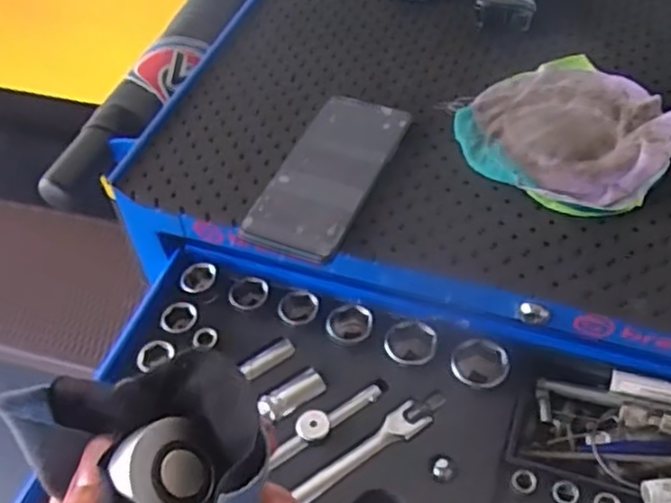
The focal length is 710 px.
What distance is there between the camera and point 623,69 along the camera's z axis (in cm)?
60.4

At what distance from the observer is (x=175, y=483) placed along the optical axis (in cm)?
20.2

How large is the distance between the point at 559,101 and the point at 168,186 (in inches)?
12.51

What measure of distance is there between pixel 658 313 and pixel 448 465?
171 millimetres

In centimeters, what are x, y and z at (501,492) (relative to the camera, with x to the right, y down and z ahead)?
(10.9, 15.8, 46.6)

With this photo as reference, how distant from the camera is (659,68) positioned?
0.605m

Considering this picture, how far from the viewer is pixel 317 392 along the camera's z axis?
520 mm

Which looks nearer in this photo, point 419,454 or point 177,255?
point 419,454

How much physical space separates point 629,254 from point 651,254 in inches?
0.58

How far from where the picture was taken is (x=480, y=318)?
53.3 centimetres

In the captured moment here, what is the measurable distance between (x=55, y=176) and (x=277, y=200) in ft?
0.713

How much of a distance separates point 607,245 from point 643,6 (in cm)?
28.8

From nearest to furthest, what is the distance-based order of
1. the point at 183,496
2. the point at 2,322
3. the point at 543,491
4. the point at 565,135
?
the point at 183,496 < the point at 543,491 < the point at 565,135 < the point at 2,322

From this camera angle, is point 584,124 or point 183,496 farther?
point 584,124

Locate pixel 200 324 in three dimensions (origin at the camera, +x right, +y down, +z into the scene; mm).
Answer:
(-105, 57, 552)

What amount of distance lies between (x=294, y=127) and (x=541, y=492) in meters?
0.337

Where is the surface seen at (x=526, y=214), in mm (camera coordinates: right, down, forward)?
(137, -27, 510)

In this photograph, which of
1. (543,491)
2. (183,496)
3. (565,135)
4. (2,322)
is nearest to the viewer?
(183,496)

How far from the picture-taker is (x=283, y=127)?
592mm

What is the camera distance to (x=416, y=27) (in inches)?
26.61

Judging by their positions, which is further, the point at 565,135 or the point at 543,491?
the point at 565,135

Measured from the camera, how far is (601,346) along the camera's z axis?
490 mm

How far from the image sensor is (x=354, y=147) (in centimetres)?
54.9
